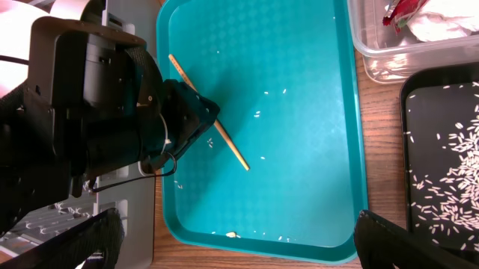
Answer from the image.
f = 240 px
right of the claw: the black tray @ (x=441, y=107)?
yes
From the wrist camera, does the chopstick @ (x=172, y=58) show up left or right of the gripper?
left
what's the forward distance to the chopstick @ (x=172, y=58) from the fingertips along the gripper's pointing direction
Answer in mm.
359
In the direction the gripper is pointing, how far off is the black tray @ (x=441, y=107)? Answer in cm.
16.8
